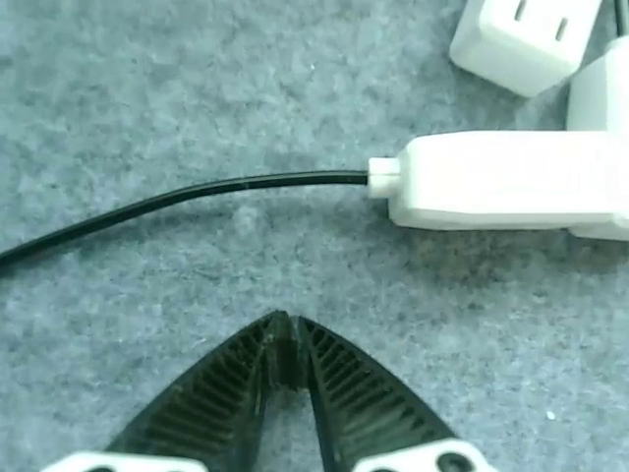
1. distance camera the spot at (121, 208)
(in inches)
Its depth is about 4.4 inches.
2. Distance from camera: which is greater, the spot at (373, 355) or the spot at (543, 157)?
Probably the spot at (373, 355).
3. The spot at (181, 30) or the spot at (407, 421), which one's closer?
The spot at (407, 421) is nearer.
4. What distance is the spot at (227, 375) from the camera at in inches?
Looks like 3.8 inches.
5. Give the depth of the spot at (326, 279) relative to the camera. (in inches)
That's 4.8 inches.
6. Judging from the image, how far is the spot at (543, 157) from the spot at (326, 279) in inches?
Close to 2.4 inches.
